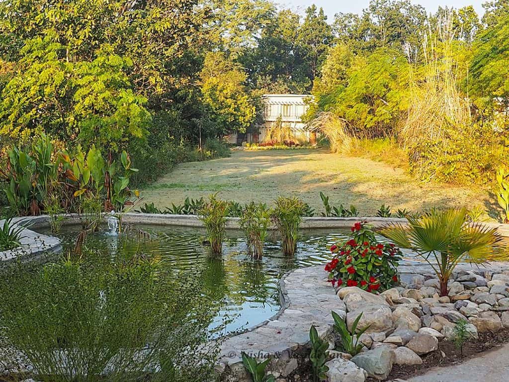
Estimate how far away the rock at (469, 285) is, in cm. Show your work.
Opposite edges: (460, 282), (477, 285)
True size ≈ 14.8 cm
Size in the image = √((477 − 460)² + (285 − 282)²) = 17 px
Focal length ≈ 590 px
Distance from the camera = focal length × true size ÷ size in the image = 590 × 14.8 ÷ 17 = 513.6 cm
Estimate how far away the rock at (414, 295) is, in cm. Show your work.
Opposite edges: (404, 291), (423, 297)
True size ≈ 17.6 cm
Size in the image = √((423 − 404)² + (297 − 291)²) = 20 px
Distance from the camera = focal length × true size ÷ size in the image = 590 × 17.6 ÷ 20 = 519.2 cm
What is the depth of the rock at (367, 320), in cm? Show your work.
Opposite edges: (346, 320), (392, 317)
True size ≈ 33.2 cm
Size in the image = √((392 − 346)² + (320 − 317)²) = 46 px
Distance from the camera = focal length × true size ÷ size in the image = 590 × 33.2 ÷ 46 = 425.8 cm
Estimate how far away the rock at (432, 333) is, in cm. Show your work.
Opposite edges: (420, 328), (443, 336)
True size ≈ 17.5 cm
Size in the image = √((443 − 420)² + (336 − 328)²) = 24 px
Distance from the camera = focal length × true size ÷ size in the image = 590 × 17.5 ÷ 24 = 430.2 cm
